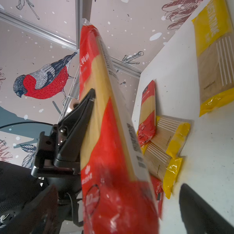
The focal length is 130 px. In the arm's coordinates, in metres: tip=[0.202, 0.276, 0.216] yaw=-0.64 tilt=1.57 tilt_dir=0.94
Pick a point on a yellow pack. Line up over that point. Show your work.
Yellow pack: pixel (217, 60)
Where the gripper would land: (117, 190)
Offset right in the image ≈ 0.135 m
Offset up in the image ≈ 0.224 m
Image right, in the arm's axes = (cos(yaw), sin(yaw)) = (cos(-0.64), sin(-0.64)) = (0.802, -0.597)
Image up, in the arm's axes = (-sin(yaw), cos(yaw)) = (0.597, 0.802)
Move = offset right × image right + offset up × image up = 0.135 × (0.802, -0.597) + 0.224 × (0.597, 0.802) = (0.242, 0.099) m
New position = tip + move = (0.202, 0.276) + (0.242, 0.099) = (0.444, 0.375) m
Length of the move = √(0.242² + 0.099²) = 0.261 m
Lined up before moving (within 0.02 m)? 0.261 ≥ 0.02, so no
